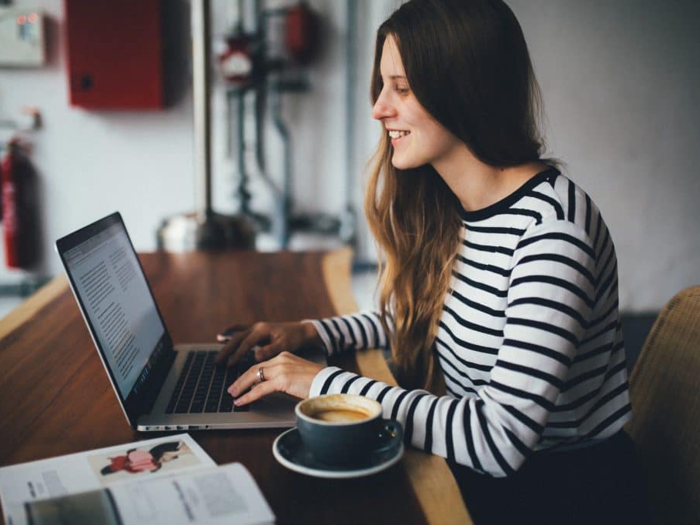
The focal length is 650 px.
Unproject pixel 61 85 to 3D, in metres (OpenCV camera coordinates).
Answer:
(-1.39, -0.85, 3.15)

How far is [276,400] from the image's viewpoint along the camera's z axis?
3.23 ft

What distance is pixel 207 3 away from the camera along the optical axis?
2.46 meters

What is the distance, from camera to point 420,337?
1318mm

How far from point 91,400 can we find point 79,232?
257mm

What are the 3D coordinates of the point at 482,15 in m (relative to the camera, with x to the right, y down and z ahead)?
(0.21, -0.40, 1.05)

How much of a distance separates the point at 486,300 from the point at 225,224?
65.0 inches

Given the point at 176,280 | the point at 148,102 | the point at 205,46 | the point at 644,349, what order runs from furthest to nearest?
the point at 148,102 > the point at 205,46 > the point at 176,280 > the point at 644,349

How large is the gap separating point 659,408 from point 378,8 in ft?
7.90

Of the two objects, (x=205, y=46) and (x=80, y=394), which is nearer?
(x=80, y=394)

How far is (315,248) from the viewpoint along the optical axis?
341 cm

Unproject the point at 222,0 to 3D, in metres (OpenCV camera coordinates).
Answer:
(-0.61, -1.26, 3.13)

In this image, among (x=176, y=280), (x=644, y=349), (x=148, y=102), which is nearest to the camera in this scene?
(x=644, y=349)

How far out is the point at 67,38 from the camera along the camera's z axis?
116 inches

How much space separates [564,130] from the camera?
3.30 meters

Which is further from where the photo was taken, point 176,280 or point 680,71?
point 680,71

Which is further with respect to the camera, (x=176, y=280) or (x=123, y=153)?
(x=123, y=153)

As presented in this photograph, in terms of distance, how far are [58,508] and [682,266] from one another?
3.56m

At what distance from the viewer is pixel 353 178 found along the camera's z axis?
3.37m

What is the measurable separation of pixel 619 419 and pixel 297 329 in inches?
23.1

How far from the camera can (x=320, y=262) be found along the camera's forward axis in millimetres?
2013

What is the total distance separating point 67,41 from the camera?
2.94m

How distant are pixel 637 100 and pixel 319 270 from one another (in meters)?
2.25
